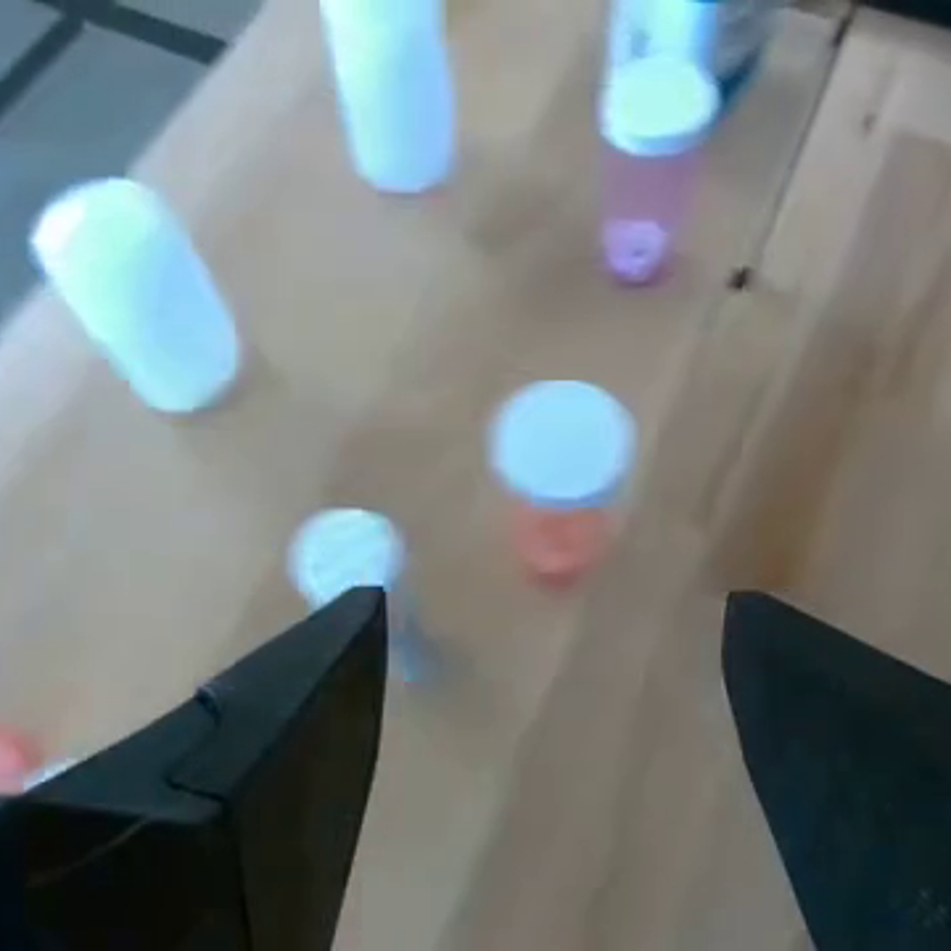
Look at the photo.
In image terms, which way, left or right, should the gripper shift to go from the white cap located at (561, 437) over to the small white-capped bottle located at (114, 254)?
left
Sweeping the small white-capped bottle located at (114, 254) closer to the white cap located at (561, 437): fingers go on which side of the small white-capped bottle located at (114, 254), right or left, in the camera view?
left
In pixel coordinates where y counts downward from the top row, which of the pink bottle located at (661, 91) or the white cap located at (561, 437) has the larger y value?
the white cap
